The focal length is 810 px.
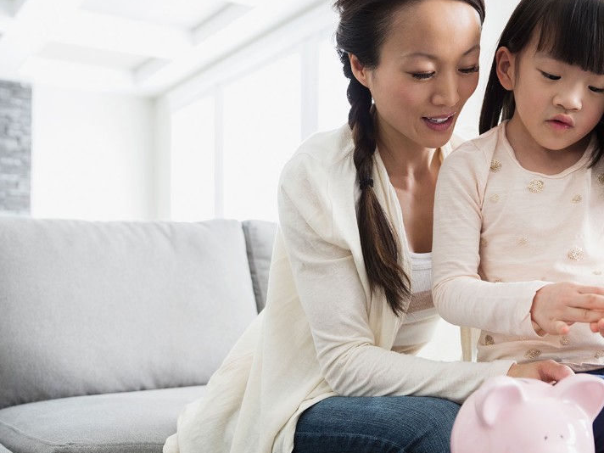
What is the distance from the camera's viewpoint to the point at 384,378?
45.1 inches

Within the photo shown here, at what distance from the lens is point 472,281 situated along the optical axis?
1.11 meters

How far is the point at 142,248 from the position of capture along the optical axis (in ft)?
7.29

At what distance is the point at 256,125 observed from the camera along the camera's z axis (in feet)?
21.5

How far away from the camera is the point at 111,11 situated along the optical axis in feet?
20.3

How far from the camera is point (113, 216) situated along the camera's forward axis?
26.4 ft

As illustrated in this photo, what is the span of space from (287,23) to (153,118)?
9.17 ft

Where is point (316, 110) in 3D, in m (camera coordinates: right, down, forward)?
(0.10, -0.80, 5.63)

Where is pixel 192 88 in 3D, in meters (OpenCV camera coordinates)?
(-1.00, -1.26, 7.48)

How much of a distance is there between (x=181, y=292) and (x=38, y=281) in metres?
0.37

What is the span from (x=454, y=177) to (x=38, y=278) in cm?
120

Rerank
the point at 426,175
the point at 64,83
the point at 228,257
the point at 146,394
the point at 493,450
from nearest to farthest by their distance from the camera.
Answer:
the point at 493,450
the point at 426,175
the point at 146,394
the point at 228,257
the point at 64,83

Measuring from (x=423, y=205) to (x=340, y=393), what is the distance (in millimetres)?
375

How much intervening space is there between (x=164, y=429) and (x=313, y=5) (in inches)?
179

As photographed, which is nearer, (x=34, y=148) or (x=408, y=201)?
(x=408, y=201)

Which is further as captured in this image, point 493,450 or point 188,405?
point 188,405

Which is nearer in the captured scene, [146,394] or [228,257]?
[146,394]

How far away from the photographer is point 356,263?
3.99ft

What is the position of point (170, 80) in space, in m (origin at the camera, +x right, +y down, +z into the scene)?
(-1.21, -1.35, 7.60)

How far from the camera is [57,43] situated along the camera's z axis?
692cm

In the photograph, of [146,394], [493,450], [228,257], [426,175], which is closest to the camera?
[493,450]

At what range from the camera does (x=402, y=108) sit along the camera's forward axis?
125 cm

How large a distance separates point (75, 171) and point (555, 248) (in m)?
7.24
